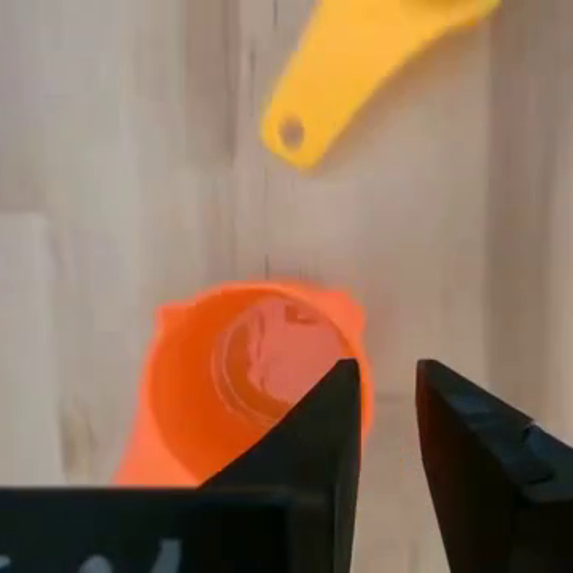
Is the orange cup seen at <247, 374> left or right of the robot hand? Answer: Left.
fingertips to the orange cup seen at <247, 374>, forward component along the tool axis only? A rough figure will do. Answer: 11 cm.
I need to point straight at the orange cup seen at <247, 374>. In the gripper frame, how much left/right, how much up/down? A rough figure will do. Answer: Left: 5 cm / down: 6 cm.
